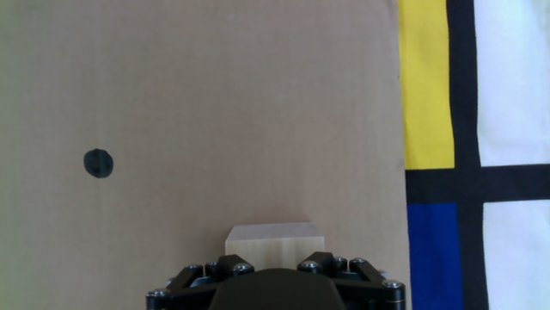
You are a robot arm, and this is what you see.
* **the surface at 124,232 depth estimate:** 29.1cm
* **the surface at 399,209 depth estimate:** 29.4cm
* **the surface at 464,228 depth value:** 29.9cm
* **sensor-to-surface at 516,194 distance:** 30.0cm
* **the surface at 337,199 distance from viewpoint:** 29.3cm
